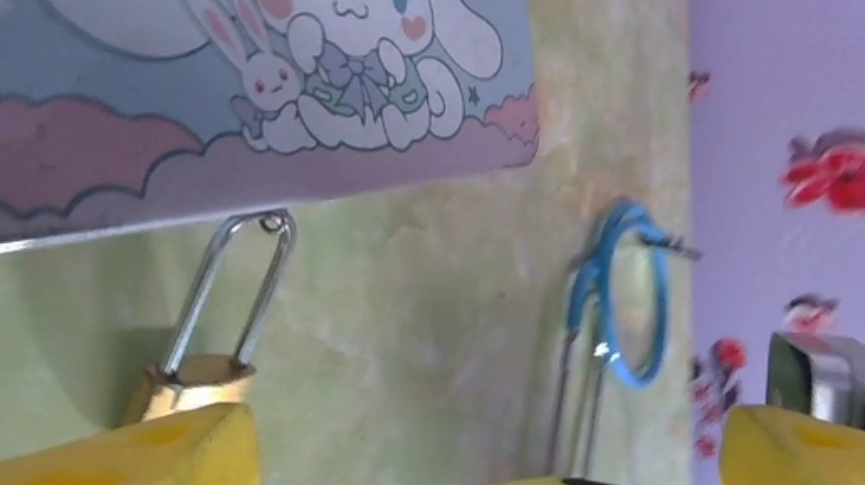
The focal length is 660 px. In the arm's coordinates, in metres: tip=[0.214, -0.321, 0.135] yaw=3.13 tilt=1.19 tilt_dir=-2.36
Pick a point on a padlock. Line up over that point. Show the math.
Padlock: at (183, 383)
Going straight down, the gripper lands at: (52, 365)
Gap right in the picture ≈ 0.020 m
Gap up in the picture ≈ -0.005 m
Picture right, in the arm's axes = (cos(yaw), sin(yaw)) = (cos(3.13), sin(3.13)) = (-1.000, 0.012)
Picture up, in the arm's axes = (-sin(yaw), cos(yaw)) = (-0.012, -1.000)
Move = gap right · picture right + gap up · picture up = 0.020 · (-1.000, 0.012) + (-0.005) · (-0.012, -1.000) = (-0.020, 0.005) m
Target = tip + move = (0.214, -0.321) + (-0.020, 0.005) = (0.194, -0.316) m
Distance to move = √((-0.020)² + 0.005²) = 0.021 m
Lined up before moving (within 0.02 m)? 0.021 ≥ 0.02, so no
